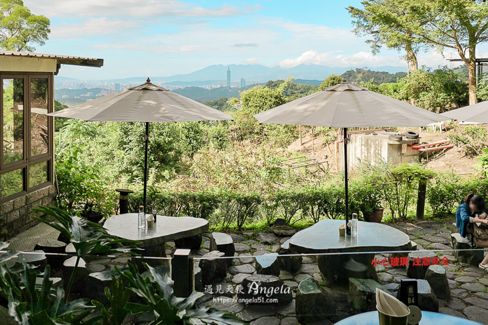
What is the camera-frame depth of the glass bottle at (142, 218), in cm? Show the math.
Edges: (142, 205), (142, 229)
Physical span across the view ~ 27.9 cm
Span in pixels = 229 - 205 = 24 px
Focal length ~ 410 px
Distance = focal length * physical span / span in pixels = 410 * 27.9 / 24 = 476.6 cm
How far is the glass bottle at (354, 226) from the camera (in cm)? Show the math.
Edges: (354, 212), (354, 237)
Physical span across the view ~ 27.8 cm
Span in pixels = 237 - 212 = 25 px
Distance = focal length * physical span / span in pixels = 410 * 27.8 / 25 = 455.9 cm
